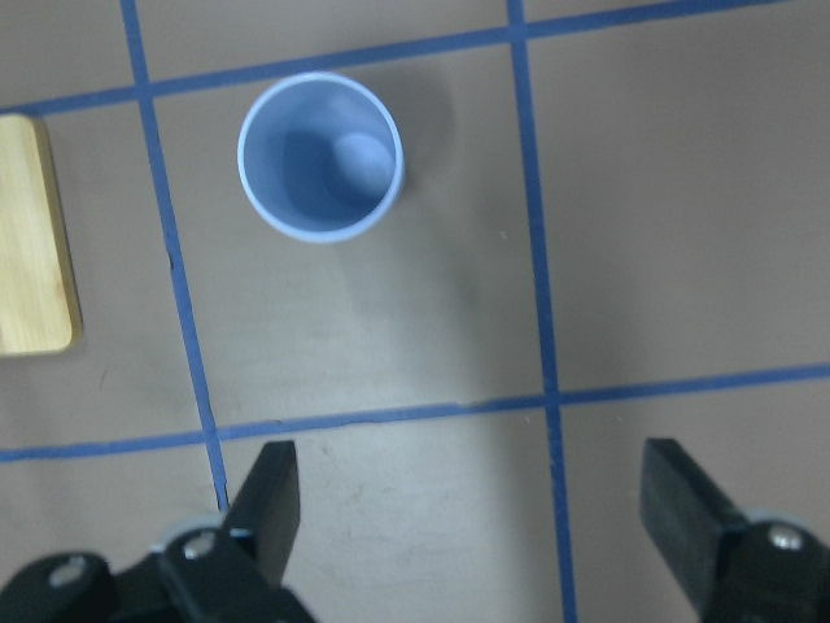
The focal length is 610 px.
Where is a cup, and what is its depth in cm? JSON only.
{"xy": [319, 155], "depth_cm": 39.1}
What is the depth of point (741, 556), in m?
0.098
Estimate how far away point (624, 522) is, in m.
0.424
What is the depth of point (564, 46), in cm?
37.3
